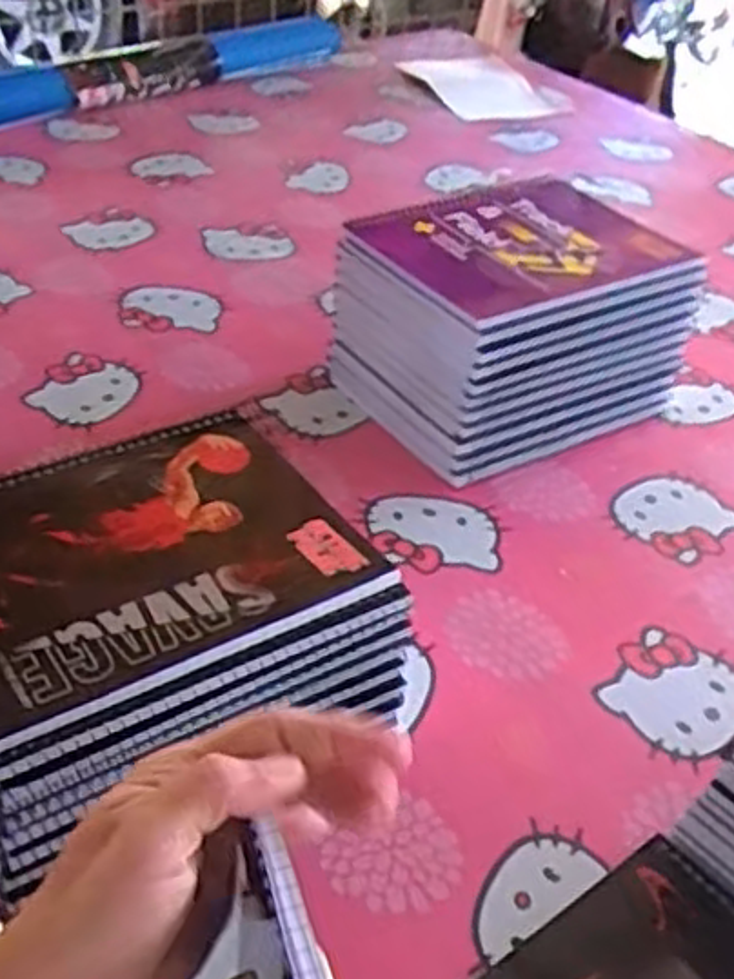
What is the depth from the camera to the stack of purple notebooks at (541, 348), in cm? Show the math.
Edge pixels: (331, 313), (697, 311)
True size across the line of sight ≈ 25.9 cm
Apparent size = √((697 − 331)² + (313 − 311)²) = 366 px
Focal length ≈ 1080 px
Depth = focal length × true size ÷ apparent size = 1080 × 25.9 ÷ 366 = 76.4 cm
